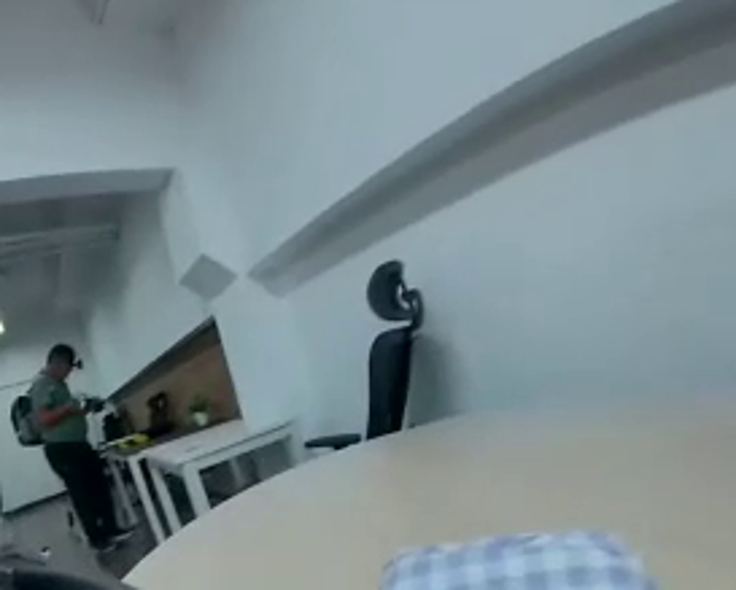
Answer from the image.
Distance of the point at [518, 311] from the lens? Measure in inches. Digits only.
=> 48.0
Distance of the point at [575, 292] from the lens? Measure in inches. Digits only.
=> 43.4
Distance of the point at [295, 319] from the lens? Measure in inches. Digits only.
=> 77.7
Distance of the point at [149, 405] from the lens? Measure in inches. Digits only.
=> 145.9
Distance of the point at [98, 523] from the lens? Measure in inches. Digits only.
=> 94.2
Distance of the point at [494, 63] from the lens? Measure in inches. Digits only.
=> 41.8
